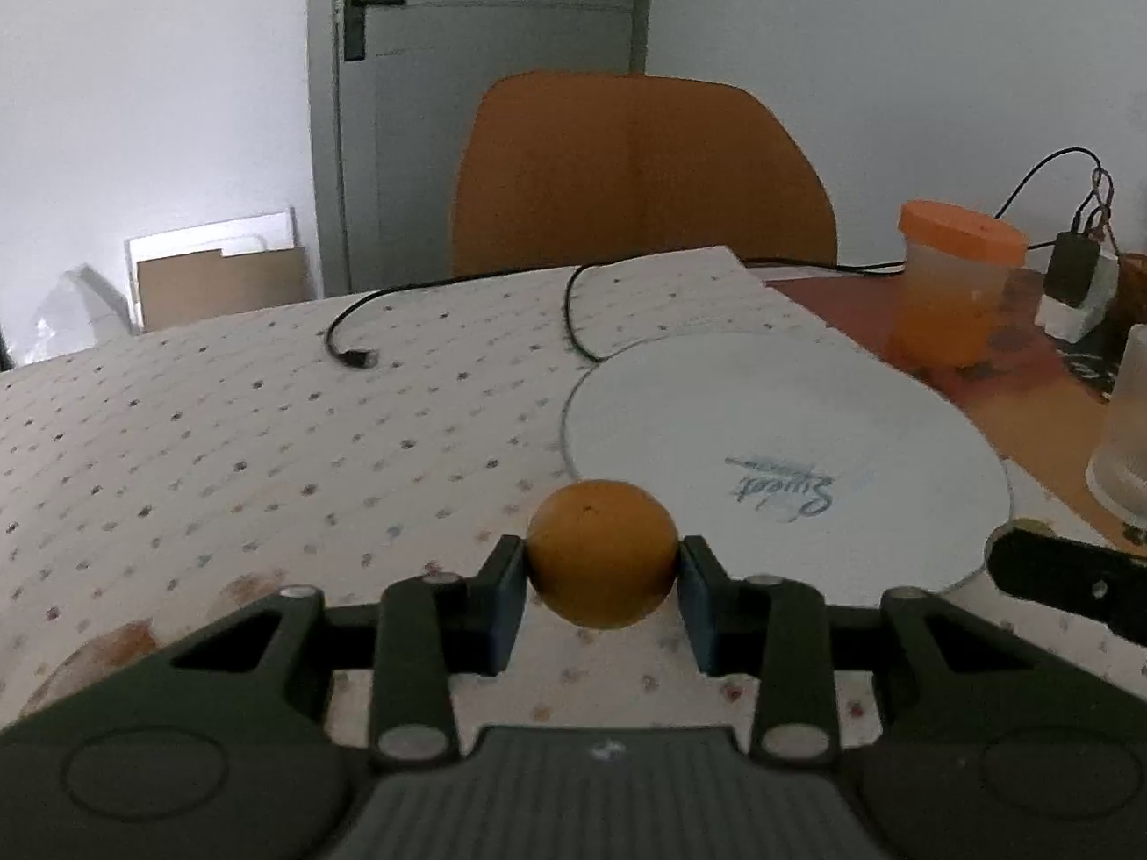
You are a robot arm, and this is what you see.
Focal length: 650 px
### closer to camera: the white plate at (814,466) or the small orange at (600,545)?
small orange

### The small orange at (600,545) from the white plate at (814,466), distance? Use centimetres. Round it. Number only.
21

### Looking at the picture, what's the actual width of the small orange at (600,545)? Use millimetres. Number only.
32

